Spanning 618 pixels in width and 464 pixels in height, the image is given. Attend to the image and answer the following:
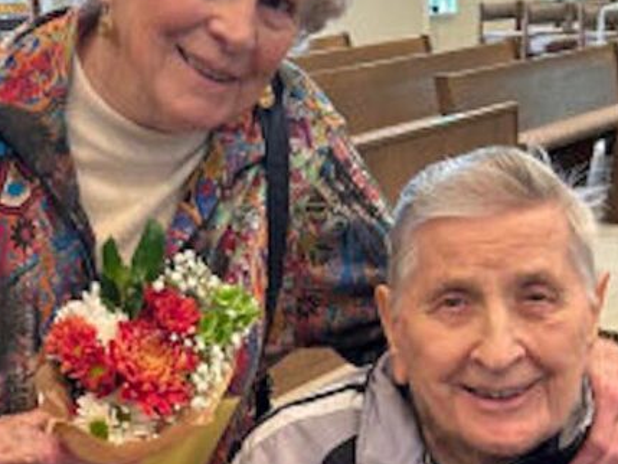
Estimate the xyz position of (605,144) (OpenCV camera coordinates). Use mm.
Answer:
(1736, -516, 6020)

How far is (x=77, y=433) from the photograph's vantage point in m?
0.87

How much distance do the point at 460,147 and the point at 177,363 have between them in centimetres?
287

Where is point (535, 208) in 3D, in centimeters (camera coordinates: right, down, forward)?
(25, -3, 115)

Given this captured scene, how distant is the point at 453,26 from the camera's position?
575 inches

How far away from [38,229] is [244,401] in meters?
0.35

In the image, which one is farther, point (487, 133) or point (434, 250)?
point (487, 133)

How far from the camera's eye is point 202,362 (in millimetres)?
887

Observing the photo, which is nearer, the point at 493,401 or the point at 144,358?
the point at 144,358

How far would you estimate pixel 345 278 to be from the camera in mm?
1247

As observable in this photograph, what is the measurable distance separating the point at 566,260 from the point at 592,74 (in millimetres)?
4977

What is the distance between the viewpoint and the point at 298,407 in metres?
1.24

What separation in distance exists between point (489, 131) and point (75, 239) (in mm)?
2921

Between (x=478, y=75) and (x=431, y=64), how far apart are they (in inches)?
34.8

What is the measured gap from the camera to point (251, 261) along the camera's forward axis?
1113mm

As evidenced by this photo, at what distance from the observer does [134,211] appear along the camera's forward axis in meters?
1.07

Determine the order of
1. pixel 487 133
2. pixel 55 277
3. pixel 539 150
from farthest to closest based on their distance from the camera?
pixel 487 133 > pixel 539 150 > pixel 55 277

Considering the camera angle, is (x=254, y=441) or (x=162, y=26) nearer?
(x=162, y=26)

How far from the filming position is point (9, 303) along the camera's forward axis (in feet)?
3.38

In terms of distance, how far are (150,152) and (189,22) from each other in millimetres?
158

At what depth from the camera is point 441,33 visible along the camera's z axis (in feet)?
47.8

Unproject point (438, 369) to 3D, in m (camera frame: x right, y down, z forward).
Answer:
(0.14, 0.15, 1.15)

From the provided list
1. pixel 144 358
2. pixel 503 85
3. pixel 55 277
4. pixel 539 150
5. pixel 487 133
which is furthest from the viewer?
pixel 503 85
